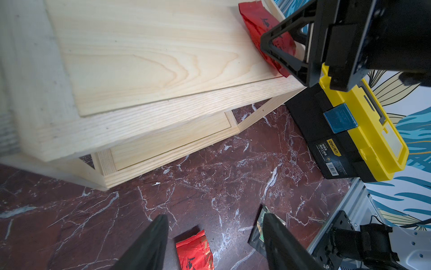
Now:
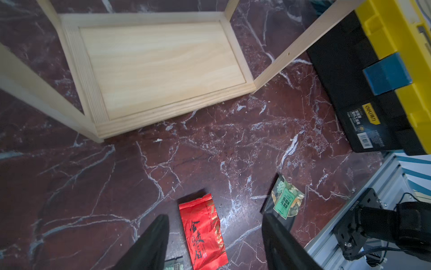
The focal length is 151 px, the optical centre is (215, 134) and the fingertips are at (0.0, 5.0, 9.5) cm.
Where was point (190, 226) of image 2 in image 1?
[187, 263]
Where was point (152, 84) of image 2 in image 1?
[152, 135]
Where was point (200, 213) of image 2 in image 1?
[194, 250]
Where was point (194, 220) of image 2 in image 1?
[189, 257]
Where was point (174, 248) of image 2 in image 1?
out of view
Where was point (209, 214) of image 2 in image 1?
[202, 250]
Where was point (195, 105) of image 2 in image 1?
[189, 150]
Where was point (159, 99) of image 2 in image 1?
[158, 148]
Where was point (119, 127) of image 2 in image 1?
[124, 175]
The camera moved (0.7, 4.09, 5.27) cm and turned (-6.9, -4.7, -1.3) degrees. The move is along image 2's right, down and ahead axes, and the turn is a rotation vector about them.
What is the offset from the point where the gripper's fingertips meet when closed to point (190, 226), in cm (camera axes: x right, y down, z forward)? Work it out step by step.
Same point in image 1: (187, 263)
Lens distortion: small
Corrected for the turn = (187, 263) rotated by (6.9, 4.7, 1.3) degrees = (199, 233)
Shift in x = 199 - 190 = 9 px, too small to triangulate
Depth ~ 22.9 cm
Right of the camera ~ -3.7 cm
Down from the camera ~ 13.0 cm
From the fingertips = (right, down, depth) - fingertips = (-3.7, 13.0, 22.9) - (0.0, 5.0, 9.5) = (-3.7, 8.0, 13.4) cm
If I closed now, would that point be between the fingertips? no
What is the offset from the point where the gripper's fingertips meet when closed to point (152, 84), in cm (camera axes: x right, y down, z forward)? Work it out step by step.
Same point in image 1: (152, 135)
Lens distortion: small, but non-square pixels can throw off triangulation
Depth ~ 25.0 cm
Right of the camera ~ -10.4 cm
Down from the camera ~ -7.8 cm
From the fingertips = (right, down, depth) - fingertips = (-10.4, -7.8, 25.0) - (0.0, 5.0, 9.5) = (-10.4, -12.8, 15.5) cm
If I closed now, would that point be between the fingertips? no
